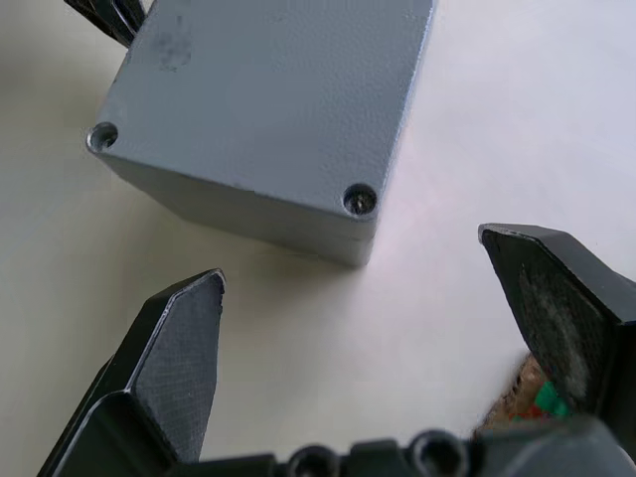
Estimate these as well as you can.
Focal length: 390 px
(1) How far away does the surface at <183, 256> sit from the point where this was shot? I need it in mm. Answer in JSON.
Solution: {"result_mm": 124}
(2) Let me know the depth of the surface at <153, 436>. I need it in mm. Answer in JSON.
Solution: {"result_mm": 63}
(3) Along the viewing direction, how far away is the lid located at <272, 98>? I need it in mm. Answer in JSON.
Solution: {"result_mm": 88}
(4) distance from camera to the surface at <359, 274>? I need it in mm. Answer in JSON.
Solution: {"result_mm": 125}
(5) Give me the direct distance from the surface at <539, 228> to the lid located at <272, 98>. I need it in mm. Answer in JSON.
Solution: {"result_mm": 66}
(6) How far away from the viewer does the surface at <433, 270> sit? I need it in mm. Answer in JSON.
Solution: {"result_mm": 125}
